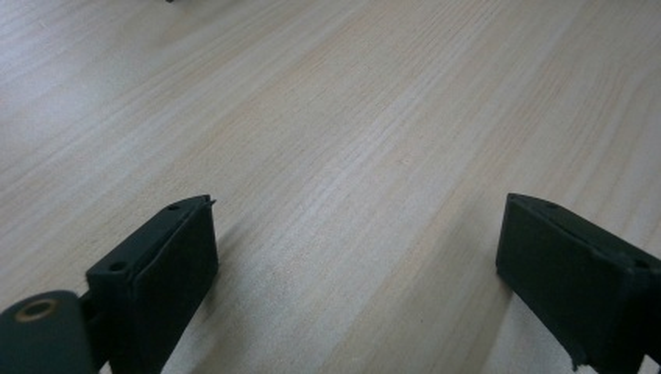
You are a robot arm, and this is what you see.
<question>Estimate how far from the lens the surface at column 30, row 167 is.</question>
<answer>Roughly 11.7 centimetres.</answer>
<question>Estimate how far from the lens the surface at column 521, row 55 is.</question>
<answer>Roughly 14.5 centimetres.</answer>
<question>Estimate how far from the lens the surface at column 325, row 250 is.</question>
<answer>Roughly 10.3 centimetres.</answer>
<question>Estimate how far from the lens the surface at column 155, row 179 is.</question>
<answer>Roughly 11.5 centimetres.</answer>
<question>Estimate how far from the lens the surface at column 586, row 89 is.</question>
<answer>Roughly 13.6 centimetres.</answer>
